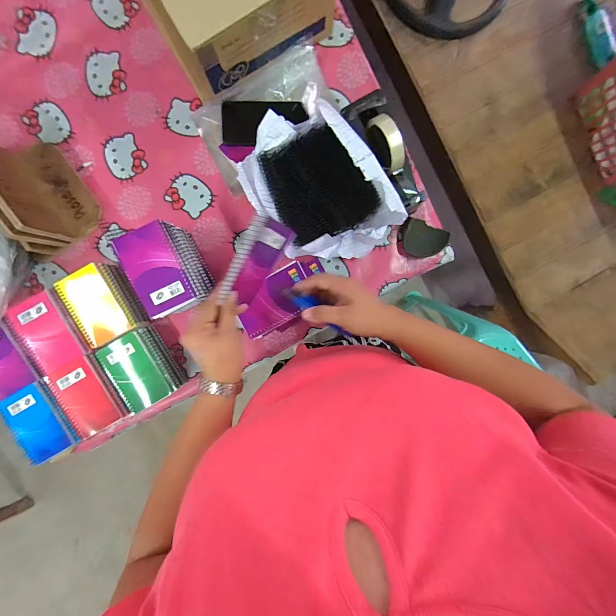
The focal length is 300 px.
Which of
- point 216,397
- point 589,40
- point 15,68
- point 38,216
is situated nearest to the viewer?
point 216,397

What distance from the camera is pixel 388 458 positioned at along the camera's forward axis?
203mm

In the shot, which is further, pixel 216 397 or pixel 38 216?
pixel 38 216

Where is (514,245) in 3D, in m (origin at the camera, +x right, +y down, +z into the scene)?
(0.658, -0.199, 0.940)

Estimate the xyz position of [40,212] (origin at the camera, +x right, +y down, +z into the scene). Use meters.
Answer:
(-0.450, -0.160, 0.497)

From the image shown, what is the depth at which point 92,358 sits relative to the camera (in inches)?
20.86

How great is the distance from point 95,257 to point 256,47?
47.2 centimetres

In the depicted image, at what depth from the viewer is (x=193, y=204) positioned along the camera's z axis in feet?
1.88

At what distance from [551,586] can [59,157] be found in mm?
821

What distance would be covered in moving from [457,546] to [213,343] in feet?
1.00

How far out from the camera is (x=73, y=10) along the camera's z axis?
21.31 inches

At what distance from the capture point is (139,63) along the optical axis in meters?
0.56

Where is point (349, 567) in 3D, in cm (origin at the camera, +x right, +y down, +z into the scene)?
(2.3, 14.7, 16.8)

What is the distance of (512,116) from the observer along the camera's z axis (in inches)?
34.22

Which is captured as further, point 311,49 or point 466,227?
point 466,227

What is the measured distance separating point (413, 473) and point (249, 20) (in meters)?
0.63

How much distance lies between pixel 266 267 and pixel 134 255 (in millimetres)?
203

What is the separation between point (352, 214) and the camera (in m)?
0.53

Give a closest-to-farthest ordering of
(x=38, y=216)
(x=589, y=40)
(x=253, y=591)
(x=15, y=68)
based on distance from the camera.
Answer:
(x=253, y=591), (x=38, y=216), (x=15, y=68), (x=589, y=40)

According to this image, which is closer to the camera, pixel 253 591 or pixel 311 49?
pixel 253 591

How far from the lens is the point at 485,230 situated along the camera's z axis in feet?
3.04

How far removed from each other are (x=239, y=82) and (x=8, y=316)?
0.57 meters

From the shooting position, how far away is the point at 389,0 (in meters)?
0.85
